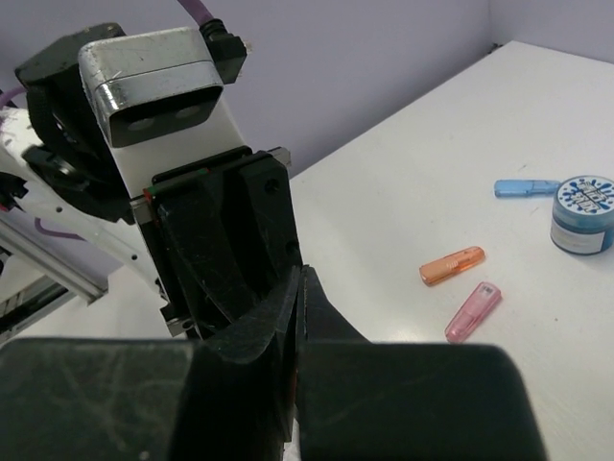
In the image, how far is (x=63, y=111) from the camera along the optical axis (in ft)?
0.621

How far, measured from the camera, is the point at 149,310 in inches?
25.90

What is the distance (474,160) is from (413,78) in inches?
11.81

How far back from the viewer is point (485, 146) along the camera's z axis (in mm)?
613

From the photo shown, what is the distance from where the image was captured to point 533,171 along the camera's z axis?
54.3 centimetres

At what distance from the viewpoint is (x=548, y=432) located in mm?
344

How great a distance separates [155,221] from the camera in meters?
0.164

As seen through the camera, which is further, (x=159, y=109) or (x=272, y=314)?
(x=159, y=109)

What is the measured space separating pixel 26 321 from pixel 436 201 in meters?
0.855

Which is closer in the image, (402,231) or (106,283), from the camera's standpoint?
(402,231)

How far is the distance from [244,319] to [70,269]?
754 millimetres

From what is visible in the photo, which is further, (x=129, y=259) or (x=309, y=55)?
(x=309, y=55)

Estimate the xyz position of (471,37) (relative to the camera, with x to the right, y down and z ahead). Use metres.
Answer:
(0.340, -0.413, 0.812)

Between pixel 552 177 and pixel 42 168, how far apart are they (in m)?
0.589

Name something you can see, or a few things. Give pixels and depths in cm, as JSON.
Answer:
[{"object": "jar", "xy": [583, 213], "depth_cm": 39.6}]

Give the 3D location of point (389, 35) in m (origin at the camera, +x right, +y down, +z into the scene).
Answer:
(0.144, -0.377, 0.731)

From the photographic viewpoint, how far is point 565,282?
0.425 meters

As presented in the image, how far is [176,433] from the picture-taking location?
0.098 ft
